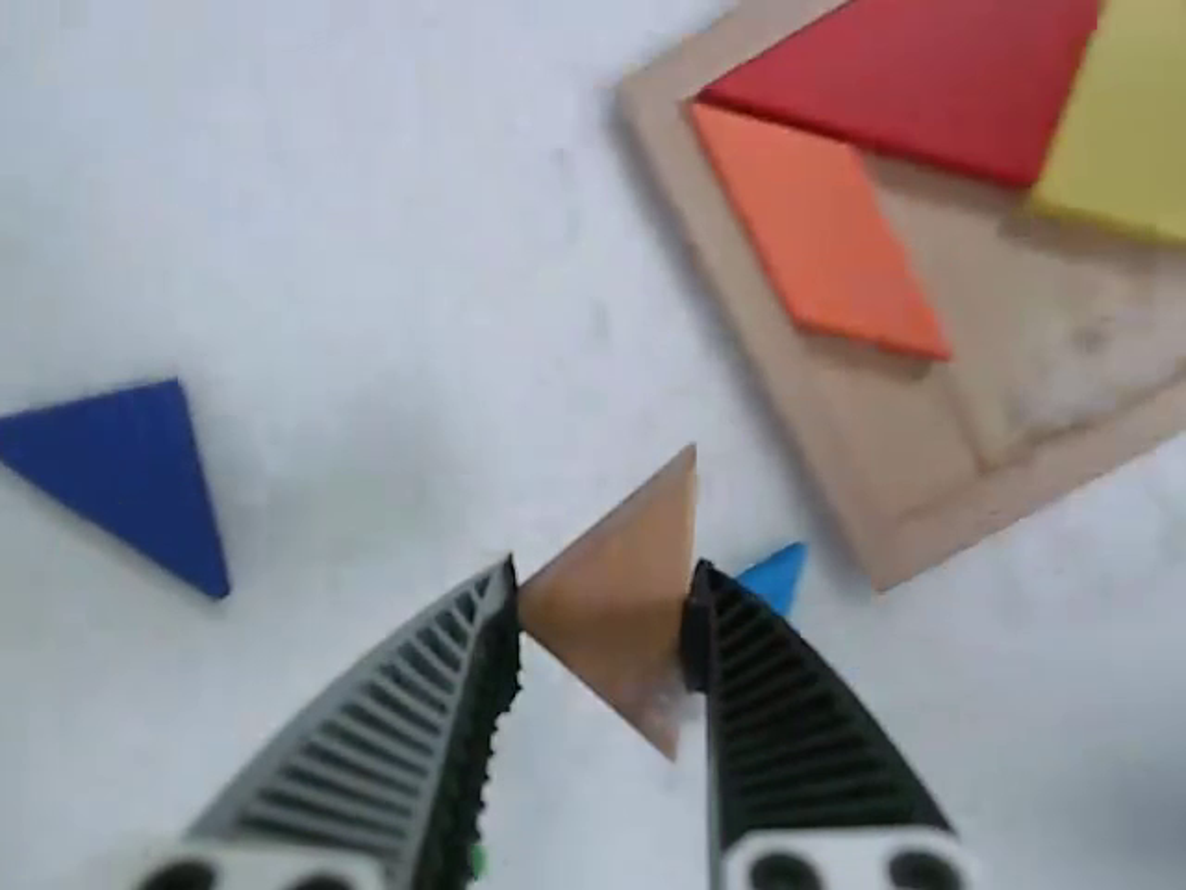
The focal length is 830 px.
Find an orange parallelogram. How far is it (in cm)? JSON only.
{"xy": [816, 234], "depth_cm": 16.4}
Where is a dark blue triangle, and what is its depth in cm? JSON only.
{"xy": [128, 473], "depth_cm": 17.2}
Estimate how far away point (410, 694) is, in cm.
9.6
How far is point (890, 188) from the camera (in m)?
0.17
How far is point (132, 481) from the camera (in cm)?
17.2
